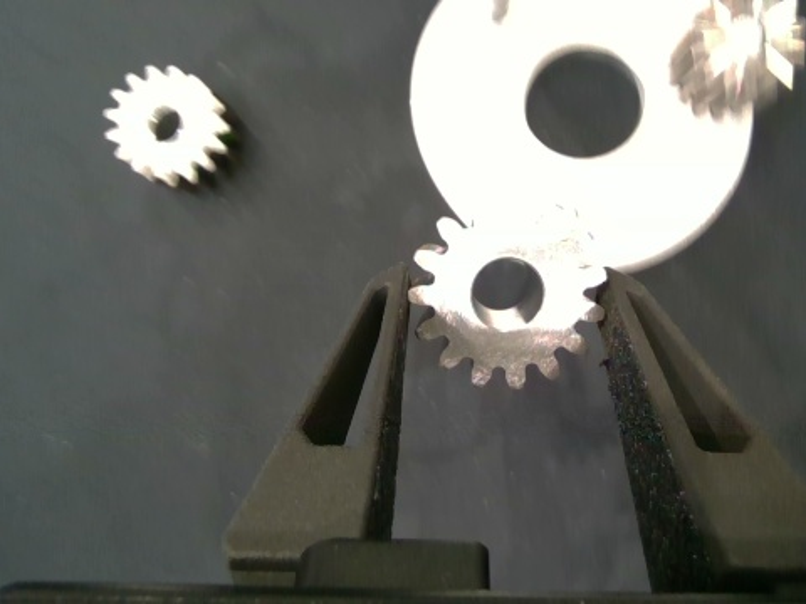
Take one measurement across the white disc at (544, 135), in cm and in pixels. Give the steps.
Physical size ≈ 13.5 cm
Edge pixels: (417, 135), (749, 135)
Size in pixels = 749 − 417 = 332 px
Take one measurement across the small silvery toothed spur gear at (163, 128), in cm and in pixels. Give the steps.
Physical size ≈ 4.0 cm
Edge pixels: (129, 163), (205, 87)
Size in pixels = √((205 − 129)² + (163 − 87)²) = 107 px
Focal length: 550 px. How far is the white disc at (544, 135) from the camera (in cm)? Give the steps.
Distance = focal length × physical size ÷ size in pixels = 550 × 13.5 ÷ 332 = 22.4 cm
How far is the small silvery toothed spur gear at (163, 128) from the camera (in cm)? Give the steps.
Distance = focal length × physical size ÷ size in pixels = 550 × 4.0 ÷ 107 = 20.6 cm
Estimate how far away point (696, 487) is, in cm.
7.2
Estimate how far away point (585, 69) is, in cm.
22.6
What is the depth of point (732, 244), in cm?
22.7
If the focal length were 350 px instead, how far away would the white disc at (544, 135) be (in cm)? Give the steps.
Distance = focal length × physical size ÷ size in pixels = 350 × 13.5 ÷ 332 = 14.2 cm
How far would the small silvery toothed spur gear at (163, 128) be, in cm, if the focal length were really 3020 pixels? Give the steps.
Distance = focal length × physical size ÷ size in pixels = 3020 × 4.0 ÷ 107 = 112.9 cm
